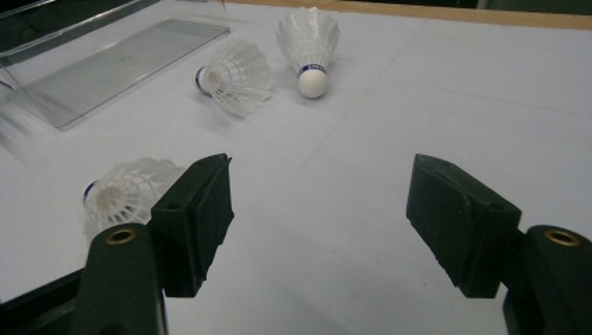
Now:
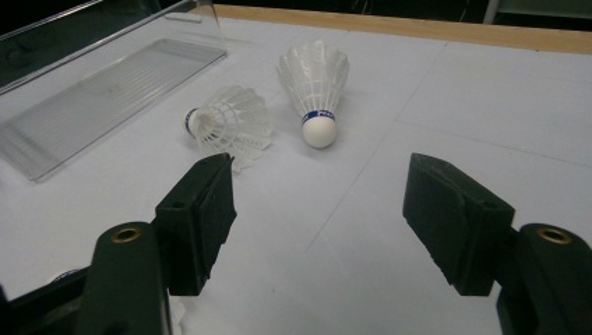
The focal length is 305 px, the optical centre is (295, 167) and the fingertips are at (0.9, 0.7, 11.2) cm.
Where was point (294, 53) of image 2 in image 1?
[291, 18]
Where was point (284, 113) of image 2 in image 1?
[282, 74]
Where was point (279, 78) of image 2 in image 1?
[279, 42]
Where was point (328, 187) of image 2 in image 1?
[319, 126]
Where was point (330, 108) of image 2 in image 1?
[322, 63]
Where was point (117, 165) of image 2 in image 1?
[134, 116]
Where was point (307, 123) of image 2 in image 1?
[302, 76]
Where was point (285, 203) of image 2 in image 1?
[282, 137]
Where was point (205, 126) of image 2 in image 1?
[213, 82]
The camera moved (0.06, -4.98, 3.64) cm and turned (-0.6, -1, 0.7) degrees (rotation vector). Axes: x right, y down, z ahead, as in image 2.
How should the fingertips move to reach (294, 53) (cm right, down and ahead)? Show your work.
Same point in image 1: (291, 18)
Lens distortion: small
With the camera's turn undone = (291, 18) rotated by (0.6, 1, -0.7) degrees = (294, 14)
Shift in y = 14 - 53 = -39 px
Pixels from centre = 14 - 167 = -153 px
Depth = (focal length × move down - pixels from centre × move ahead) / shift = (305 × (-4.98) - (-153) × 3.64) / (-39) = (-1518.9 - (-556.92)) / (-39) = -961.98 / (-39) = 24.7 cm
Right of the camera = (x - centre x) × depth / focal length = (294 - 295) × 24.7 / 305 = -0.1 cm
Down from the camera = (y - centre y) × depth / focal length = (53 - 167) × 24.7 / 305 = -9.2 cm
Offset = (right, down, depth) - fingertips = (-0.1, -9.2, 24.7) - (0.9, 0.7, 11.2) = (-1.0, -9.9, 13.5) cm
Would the fingertips close on that exact spot? no
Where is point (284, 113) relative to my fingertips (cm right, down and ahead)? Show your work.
Same point in image 1: (282, 74)
Lens distortion: small
With the camera's turn undone = (282, 74) rotated by (0.6, 1, -0.7) degrees = (286, 71)
Shift in y = 71 - 113 = -42 px
Pixels from centre = 71 - 167 = -96 px
Depth = (focal length × move down - pixels from centre × move ahead) / shift = (305 × (-4.98) - (-96) × 3.64) / (-42) = (-1518.9 - (-349.44)) / (-42) = -1169.46 / (-42) = 27.8 cm
Right of the camera = (x - centre x) × depth / focal length = (284 - 295) × 27.8 / 305 = -1.0 cm
Down from the camera = (y - centre y) × depth / focal length = (113 - 167) × 27.8 / 305 = -4.9 cm
Offset = (right, down, depth) - fingertips = (-1.0, -4.9, 27.8) - (0.9, 0.7, 11.2) = (-1.9, -5.6, 16.6) cm
Would the fingertips close on that exact spot? no
